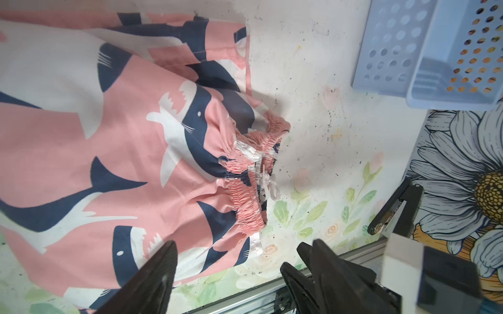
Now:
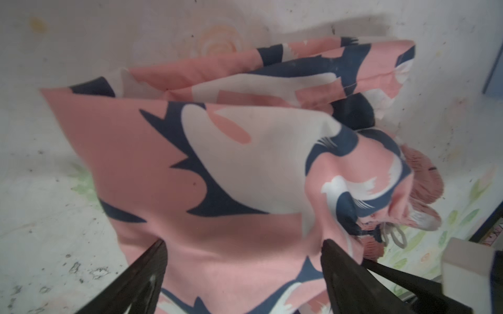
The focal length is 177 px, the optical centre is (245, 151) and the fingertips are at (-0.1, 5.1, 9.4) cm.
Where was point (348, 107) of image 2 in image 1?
[209, 72]
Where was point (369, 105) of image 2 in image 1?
[228, 73]
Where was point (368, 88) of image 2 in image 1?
[219, 57]
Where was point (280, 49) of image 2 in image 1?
[138, 15]
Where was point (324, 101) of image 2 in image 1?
[178, 62]
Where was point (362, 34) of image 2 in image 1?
[215, 17]
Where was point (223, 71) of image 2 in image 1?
[85, 24]
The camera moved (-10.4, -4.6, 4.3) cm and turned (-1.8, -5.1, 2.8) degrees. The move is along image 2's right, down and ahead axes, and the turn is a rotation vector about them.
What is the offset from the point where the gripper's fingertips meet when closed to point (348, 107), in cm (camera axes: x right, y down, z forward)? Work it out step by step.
Match in image 1: (209, 72)
Lens distortion: small
Corrected for the turn = (209, 72) rotated by (1.8, 5.1, -2.8) degrees = (221, 68)
Disparity in x = 221 - 348 = -127 px
Pixels from centre = 221 - 245 = -24 px
Depth = (focal length · move right - pixels from centre · move ahead) / disparity = (177 · (-10.4) - (-24) · 4.3) / (-127) = (-1840.8 - (-103.2)) / (-127) = -1737.6 / (-127) = 13.7 cm
Right of the camera ≈ 8.0 cm
Down from the camera ≈ -3.2 cm
From the fingertips = (right, down, depth) - fingertips = (8.0, -3.2, 13.7) - (-0.1, 5.1, 9.4) = (8.1, -8.3, 4.3) cm
Would closing now pinch that exact spot? no
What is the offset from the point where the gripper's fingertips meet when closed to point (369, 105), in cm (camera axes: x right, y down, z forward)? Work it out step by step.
Match in image 1: (228, 73)
Lens distortion: small
Corrected for the turn = (228, 73) rotated by (1.8, 5.1, -2.8) degrees = (240, 67)
Disparity in x = 240 - 369 = -129 px
Pixels from centre = 240 - 245 = -5 px
Depth = (focal length · move right - pixels from centre · move ahead) / disparity = (177 · (-10.4) - (-5) · 4.3) / (-129) = (-1840.8 - (-21.5)) / (-129) = -1819.3 / (-129) = 14.1 cm
Right of the camera ≈ 9.9 cm
Down from the camera ≈ -3.5 cm
From the fingertips = (right, down, depth) - fingertips = (9.9, -3.5, 14.1) - (-0.1, 5.1, 9.4) = (10.0, -8.6, 4.7) cm
Would closing now pinch that exact spot? no
